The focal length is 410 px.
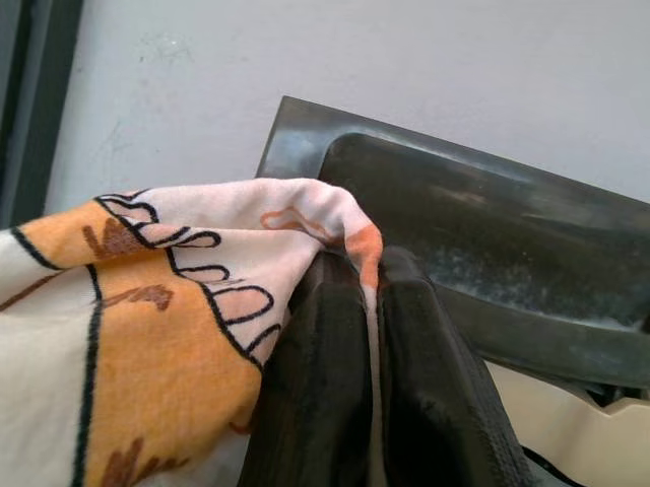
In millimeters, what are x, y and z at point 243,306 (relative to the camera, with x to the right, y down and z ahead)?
(-13, 11, 67)

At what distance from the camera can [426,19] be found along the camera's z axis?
0.466m

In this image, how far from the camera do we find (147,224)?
7.2cm

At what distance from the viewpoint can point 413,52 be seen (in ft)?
1.565

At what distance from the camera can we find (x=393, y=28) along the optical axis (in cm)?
47.1

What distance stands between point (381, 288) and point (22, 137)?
0.605 meters

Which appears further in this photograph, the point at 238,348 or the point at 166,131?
the point at 166,131

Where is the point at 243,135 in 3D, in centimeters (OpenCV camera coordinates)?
(-10.1, -12.4, 51.1)

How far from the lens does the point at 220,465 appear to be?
59mm

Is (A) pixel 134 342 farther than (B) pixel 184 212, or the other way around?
(B) pixel 184 212

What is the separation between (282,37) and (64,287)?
0.477m

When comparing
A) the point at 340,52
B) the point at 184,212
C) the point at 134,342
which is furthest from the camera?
the point at 340,52

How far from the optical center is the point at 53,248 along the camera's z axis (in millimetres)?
65

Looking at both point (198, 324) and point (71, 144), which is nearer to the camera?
point (198, 324)

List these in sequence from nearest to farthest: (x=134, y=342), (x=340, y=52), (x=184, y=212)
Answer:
(x=134, y=342) < (x=184, y=212) < (x=340, y=52)

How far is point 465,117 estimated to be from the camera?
49.2cm

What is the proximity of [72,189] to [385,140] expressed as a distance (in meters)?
0.442

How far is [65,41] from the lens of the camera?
19.94 inches

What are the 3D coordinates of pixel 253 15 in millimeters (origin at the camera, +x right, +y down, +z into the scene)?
(-83, -254, 478)

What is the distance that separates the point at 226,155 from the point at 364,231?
0.465 m

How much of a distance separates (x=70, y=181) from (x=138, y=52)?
193 millimetres

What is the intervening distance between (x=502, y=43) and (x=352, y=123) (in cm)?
25.4

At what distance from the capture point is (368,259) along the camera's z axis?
8.0cm
